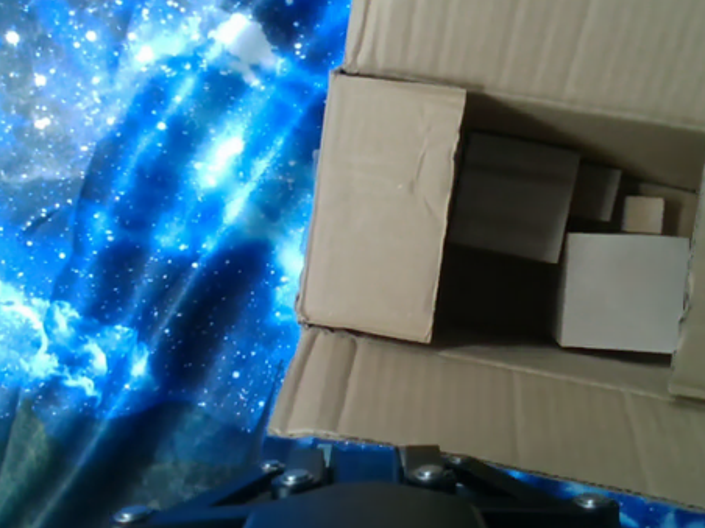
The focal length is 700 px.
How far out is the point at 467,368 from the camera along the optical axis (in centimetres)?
28.2

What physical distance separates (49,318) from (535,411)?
31.5cm

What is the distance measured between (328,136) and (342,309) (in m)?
0.07

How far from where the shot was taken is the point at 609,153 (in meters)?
0.35

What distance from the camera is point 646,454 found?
277 millimetres

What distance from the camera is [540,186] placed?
358mm

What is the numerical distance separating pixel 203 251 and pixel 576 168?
8.76 inches

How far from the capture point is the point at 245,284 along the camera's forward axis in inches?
17.13

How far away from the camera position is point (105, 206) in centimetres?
44.2

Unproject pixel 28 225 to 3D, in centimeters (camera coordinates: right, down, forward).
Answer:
(-20.2, -2.4, 45.1)

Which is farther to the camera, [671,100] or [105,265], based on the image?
[105,265]

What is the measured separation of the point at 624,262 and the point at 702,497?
0.397 feet

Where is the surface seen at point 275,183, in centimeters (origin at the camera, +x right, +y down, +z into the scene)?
(-4.7, -4.9, 42.8)

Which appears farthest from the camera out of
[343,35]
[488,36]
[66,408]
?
[66,408]

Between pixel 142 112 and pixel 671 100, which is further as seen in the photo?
pixel 142 112

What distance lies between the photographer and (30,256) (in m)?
0.45

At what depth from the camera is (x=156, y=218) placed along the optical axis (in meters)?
0.44

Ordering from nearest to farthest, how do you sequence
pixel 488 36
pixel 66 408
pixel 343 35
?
pixel 488 36
pixel 343 35
pixel 66 408

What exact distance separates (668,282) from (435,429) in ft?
0.51

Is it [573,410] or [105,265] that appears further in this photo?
[105,265]

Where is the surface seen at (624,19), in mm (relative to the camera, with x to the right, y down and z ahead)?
(101, -91, 260)

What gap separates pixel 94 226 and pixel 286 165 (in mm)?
126

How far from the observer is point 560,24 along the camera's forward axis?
0.27 meters
